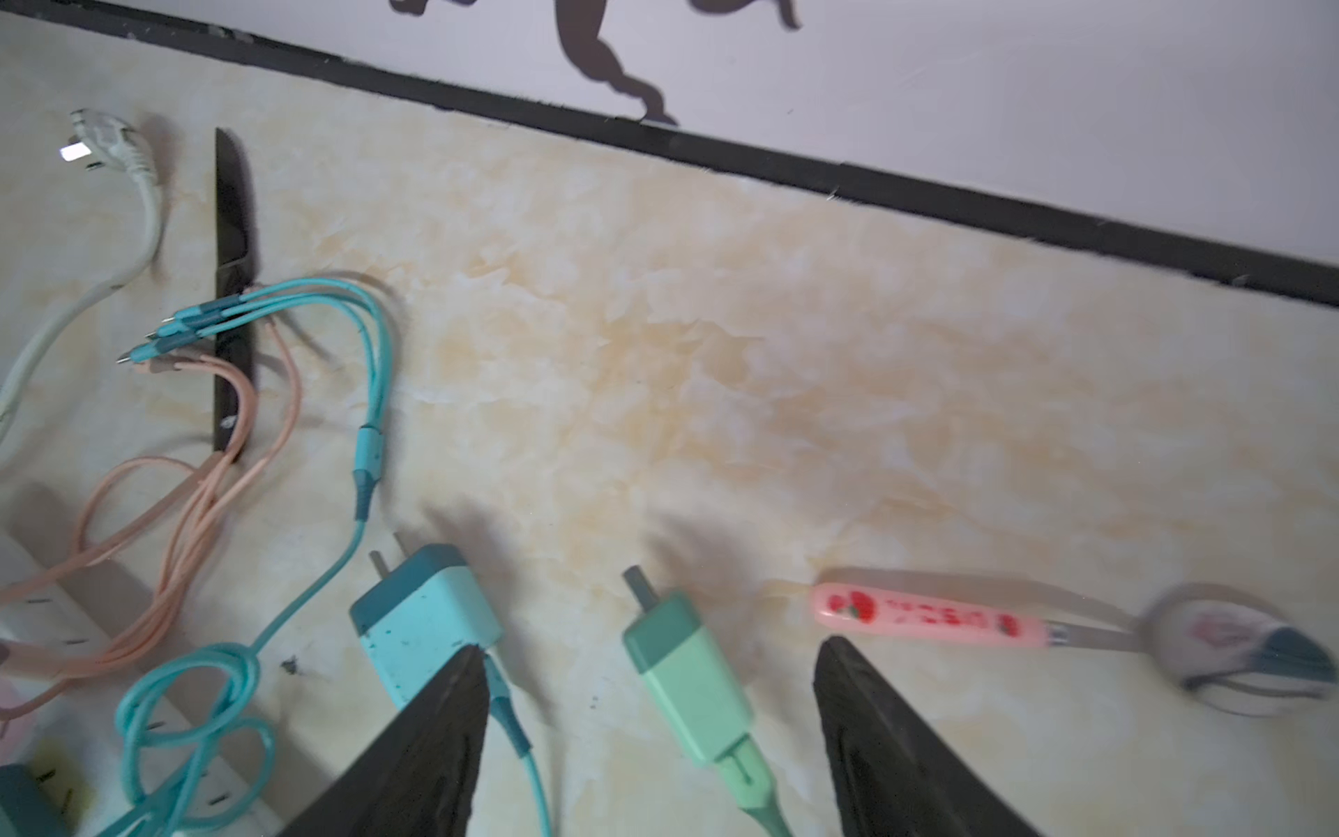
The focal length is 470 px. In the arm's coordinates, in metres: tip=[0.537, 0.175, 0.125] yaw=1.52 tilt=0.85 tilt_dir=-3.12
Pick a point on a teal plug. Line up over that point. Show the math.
Teal plug: at (676, 655)
Where the gripper would land: (671, 645)
Error right in the picture ≈ 0.002 m
Error up in the picture ≈ -0.003 m
Picture right, in the arm's axes = (cos(yaw), sin(yaw)) = (cos(1.52), sin(1.52)) = (0.051, 0.999)
Picture up, in the arm's axes = (-sin(yaw), cos(yaw)) = (-0.999, 0.051)
Move = error right · picture right + error up · picture up = 0.002 · (0.051, 0.999) + (-0.003) · (-0.999, 0.051) = (0.003, 0.002) m
Target = tip + move = (0.537, 0.175) + (0.003, 0.002) = (0.540, 0.177) m
Distance to move = √(0.003² + 0.002²) = 0.004 m
Lined up already (within 0.02 m)? 0.004 < 0.02, so yes
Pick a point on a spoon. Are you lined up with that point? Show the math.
Spoon: at (1197, 617)
Where the gripper would land: (671, 645)
Error right in the picture ≈ 0.197 m
Error up in the picture ≈ 0.010 m
Picture right, in the arm's axes = (cos(yaw), sin(yaw)) = (cos(1.52), sin(1.52)) = (0.051, 0.999)
Picture up, in the arm's axes = (-sin(yaw), cos(yaw)) = (-0.999, 0.051)
Move = error right · picture right + error up · picture up = 0.197 · (0.051, 0.999) + 0.010 · (-0.999, 0.051) = (0.000, 0.197) m
Target = tip + move = (0.537, 0.175) + (0.000, 0.197) = (0.537, 0.372) m
Distance to move = √(0.000² + 0.197²) = 0.197 m
Lined up (within 0.02 m)? 0.197 ≥ 0.02, so no
